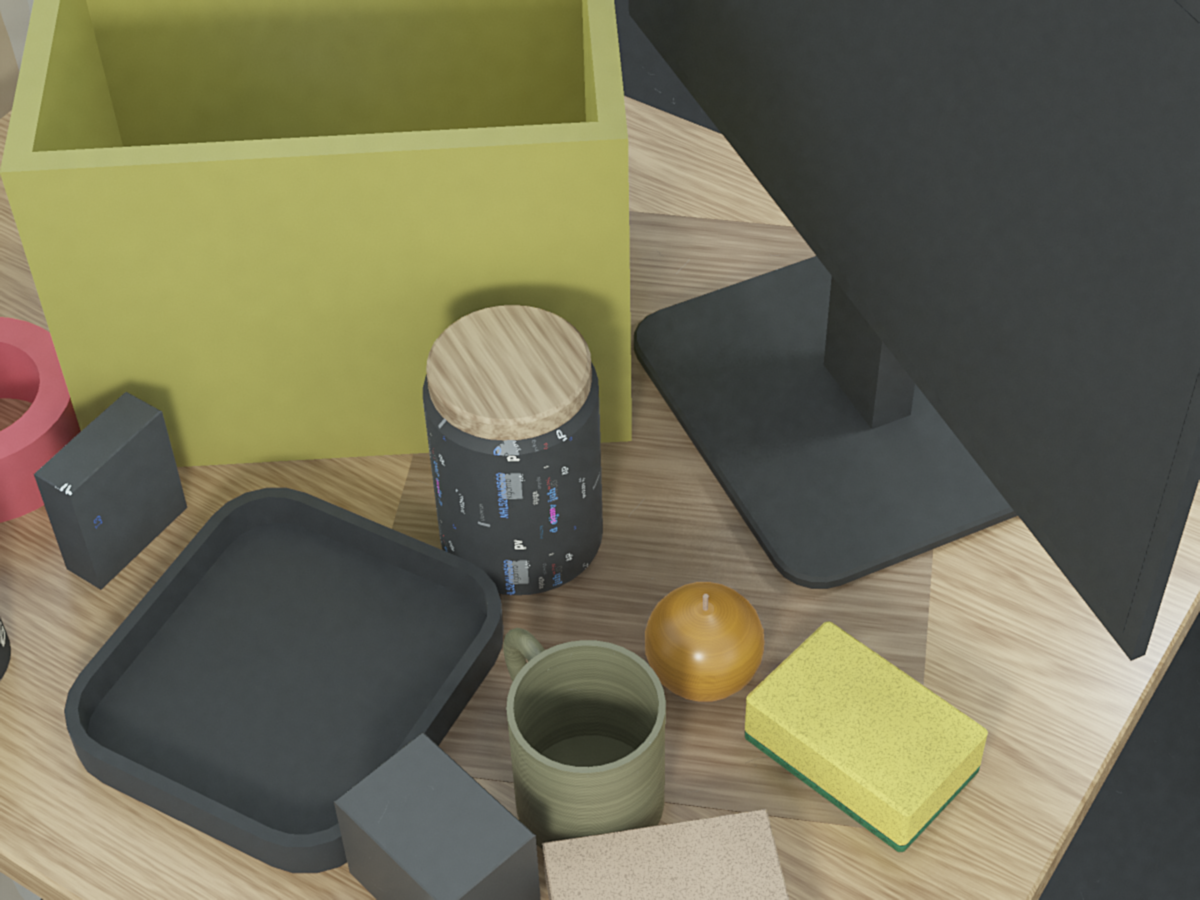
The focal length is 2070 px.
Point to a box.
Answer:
(112,490)

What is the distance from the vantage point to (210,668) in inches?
41.69

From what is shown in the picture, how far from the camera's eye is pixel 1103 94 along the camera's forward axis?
0.800 m

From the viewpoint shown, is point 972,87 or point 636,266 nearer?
point 972,87

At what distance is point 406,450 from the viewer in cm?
115.4

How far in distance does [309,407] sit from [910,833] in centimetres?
39.5

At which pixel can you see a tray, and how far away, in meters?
[282,672], 1.056 meters

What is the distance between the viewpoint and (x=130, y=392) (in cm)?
110.5

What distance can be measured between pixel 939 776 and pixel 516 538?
9.49 inches

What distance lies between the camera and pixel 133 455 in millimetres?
1069

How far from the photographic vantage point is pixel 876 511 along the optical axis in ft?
3.640

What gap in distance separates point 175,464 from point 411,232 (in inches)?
7.54

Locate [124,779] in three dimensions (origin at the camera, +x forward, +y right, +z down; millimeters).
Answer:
(1001, -230, 159)

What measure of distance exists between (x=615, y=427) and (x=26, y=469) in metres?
0.320

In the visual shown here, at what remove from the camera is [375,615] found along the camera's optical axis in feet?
3.540

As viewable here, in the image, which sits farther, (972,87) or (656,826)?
(656,826)

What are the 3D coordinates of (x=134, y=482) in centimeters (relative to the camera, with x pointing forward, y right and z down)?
(108.0, -24.3, 1.7)

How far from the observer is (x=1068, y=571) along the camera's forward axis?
37.94 inches

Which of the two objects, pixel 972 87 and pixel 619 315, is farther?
pixel 619 315
